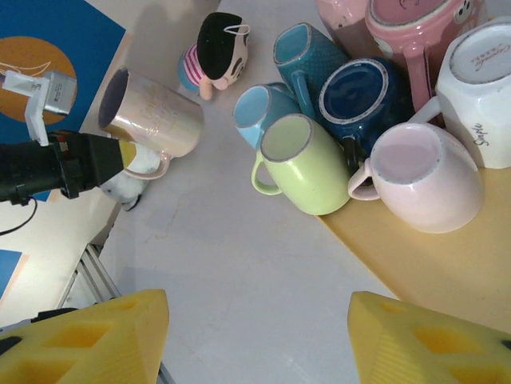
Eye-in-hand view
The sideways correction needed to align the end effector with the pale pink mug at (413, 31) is five inches to the right.
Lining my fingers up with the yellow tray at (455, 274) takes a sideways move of seven inches to the right.
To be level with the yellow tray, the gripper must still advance six inches.
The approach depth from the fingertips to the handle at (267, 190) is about eleven inches.
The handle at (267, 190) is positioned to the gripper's right.
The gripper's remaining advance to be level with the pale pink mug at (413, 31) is eight inches.
